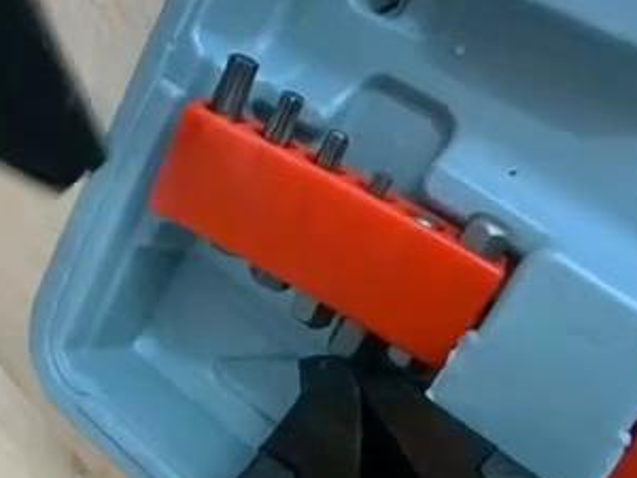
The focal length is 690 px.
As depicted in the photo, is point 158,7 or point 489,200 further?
point 158,7

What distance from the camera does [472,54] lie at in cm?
10.4

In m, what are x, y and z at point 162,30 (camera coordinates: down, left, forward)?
(-0.033, 0.025, 0.109)

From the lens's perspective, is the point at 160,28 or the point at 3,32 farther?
the point at 160,28

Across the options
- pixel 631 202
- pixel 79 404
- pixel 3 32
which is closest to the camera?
pixel 3 32

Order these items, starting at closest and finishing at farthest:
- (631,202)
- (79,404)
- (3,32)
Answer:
(3,32), (631,202), (79,404)

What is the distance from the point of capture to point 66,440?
14.5cm

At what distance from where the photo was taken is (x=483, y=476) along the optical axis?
0.067 m

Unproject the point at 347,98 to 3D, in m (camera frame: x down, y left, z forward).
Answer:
(-0.022, -0.005, 0.113)

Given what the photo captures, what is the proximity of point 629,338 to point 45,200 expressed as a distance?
0.118 metres

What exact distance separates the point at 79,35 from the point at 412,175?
81 mm

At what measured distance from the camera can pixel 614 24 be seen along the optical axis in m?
0.093

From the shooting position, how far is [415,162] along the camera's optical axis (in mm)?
107

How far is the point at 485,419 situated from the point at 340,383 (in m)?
0.020

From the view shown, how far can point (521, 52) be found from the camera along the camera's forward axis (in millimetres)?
100

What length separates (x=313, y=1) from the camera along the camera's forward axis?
0.116 meters

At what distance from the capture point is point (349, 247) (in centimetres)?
10.0

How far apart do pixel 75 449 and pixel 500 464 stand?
0.105 m

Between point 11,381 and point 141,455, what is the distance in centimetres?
5.5

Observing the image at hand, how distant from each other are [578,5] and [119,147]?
71 millimetres

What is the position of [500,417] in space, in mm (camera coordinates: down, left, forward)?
(24, -24, 91)

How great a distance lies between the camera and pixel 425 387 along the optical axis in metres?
0.098
